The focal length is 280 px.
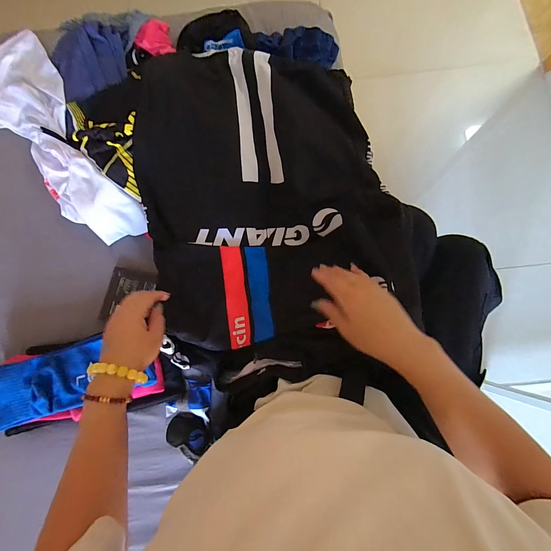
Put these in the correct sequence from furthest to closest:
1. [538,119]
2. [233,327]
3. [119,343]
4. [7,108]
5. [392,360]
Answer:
[538,119] > [7,108] > [233,327] > [119,343] > [392,360]

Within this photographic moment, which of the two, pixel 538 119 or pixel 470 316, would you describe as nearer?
pixel 470 316

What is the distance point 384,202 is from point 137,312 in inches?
16.06

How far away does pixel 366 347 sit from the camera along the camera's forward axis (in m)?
0.336

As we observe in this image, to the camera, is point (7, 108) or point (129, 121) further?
point (7, 108)

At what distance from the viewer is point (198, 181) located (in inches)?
20.94

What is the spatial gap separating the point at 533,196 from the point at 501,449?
121.0 cm

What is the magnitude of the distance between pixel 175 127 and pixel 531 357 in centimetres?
139.8

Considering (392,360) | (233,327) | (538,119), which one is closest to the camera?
(392,360)

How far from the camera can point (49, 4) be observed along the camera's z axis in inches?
54.52

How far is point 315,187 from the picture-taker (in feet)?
1.711

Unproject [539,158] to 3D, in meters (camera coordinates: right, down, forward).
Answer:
(1.011, -0.448, 1.085)

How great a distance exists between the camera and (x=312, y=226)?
0.508 m

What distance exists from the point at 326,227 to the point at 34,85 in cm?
69.6

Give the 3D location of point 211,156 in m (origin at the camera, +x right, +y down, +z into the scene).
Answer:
(-0.120, -0.222, 0.530)

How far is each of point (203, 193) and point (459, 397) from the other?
498 mm

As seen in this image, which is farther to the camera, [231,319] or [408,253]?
[231,319]

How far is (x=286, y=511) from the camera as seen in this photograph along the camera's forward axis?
18.3cm

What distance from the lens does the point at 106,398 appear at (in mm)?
332

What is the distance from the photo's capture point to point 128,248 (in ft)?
1.841

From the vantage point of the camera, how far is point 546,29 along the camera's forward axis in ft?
3.752

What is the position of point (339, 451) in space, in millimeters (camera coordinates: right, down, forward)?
(52, 142, 228)

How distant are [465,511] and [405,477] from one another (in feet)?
0.126
